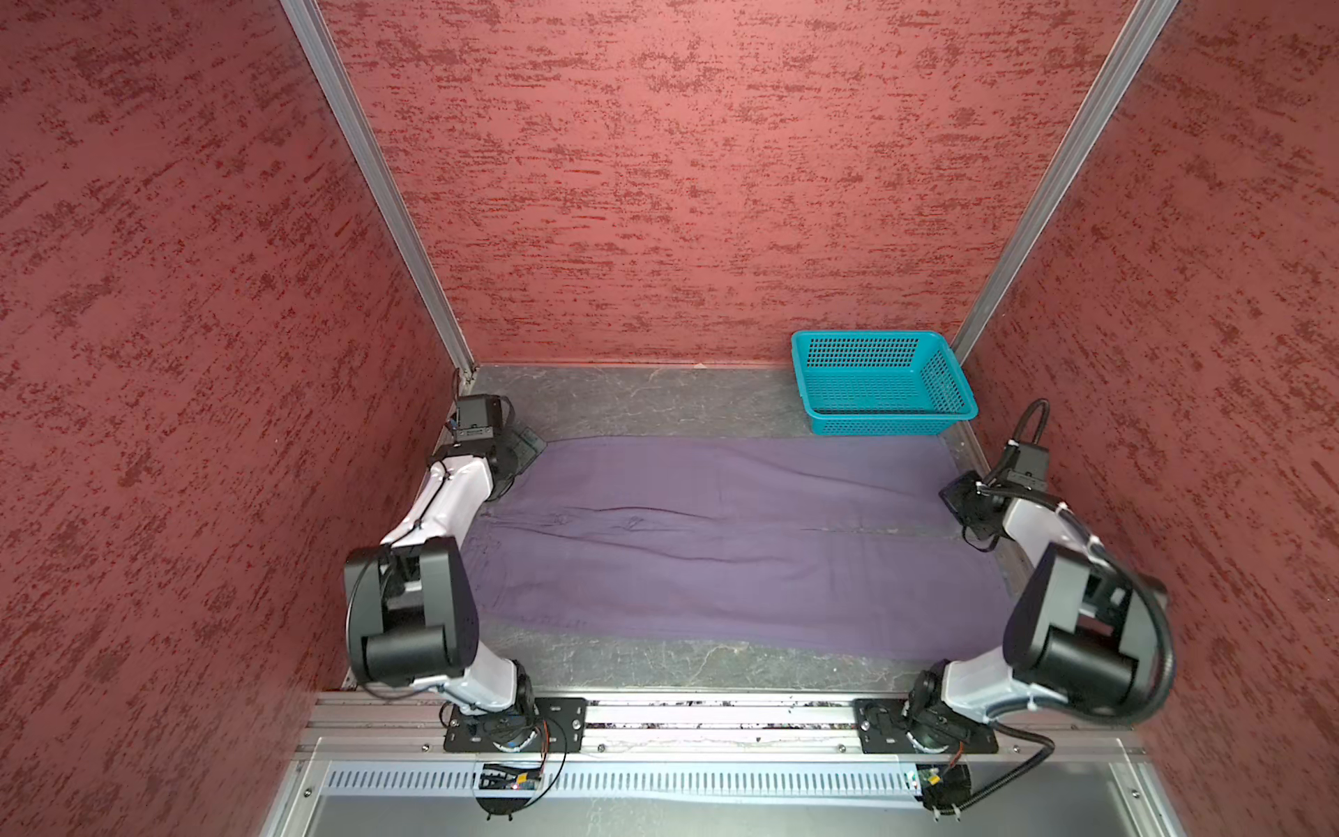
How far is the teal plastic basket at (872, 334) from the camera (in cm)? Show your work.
True size ≈ 37.1 cm
Endpoints: (792, 333), (952, 334)
Size in the image = √((952 - 792)² + (334 - 333)²) = 160 px
Focal length ≈ 500 px
Depth = focal length × true size / size in the image = 500 × 37.1 / 160 = 115.9 cm
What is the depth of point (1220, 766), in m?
0.637
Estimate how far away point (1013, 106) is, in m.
0.826
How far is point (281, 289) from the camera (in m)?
0.702
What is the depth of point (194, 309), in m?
0.575
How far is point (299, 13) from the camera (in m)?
0.710
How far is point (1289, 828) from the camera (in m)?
0.567
